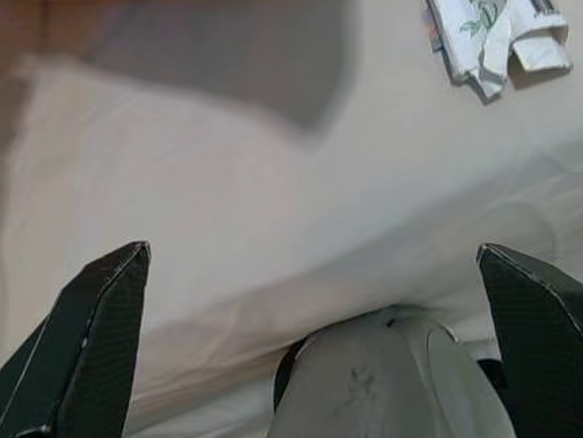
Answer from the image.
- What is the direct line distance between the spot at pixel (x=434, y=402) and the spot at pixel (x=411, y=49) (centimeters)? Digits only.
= 15.6
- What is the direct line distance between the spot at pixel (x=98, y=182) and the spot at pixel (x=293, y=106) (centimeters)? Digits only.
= 10.6
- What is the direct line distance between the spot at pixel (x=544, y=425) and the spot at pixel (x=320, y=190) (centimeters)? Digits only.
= 14.8
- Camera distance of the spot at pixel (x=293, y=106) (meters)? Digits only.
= 0.240
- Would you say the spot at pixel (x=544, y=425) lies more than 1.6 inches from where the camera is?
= yep
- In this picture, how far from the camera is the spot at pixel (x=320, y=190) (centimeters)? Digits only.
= 22.7
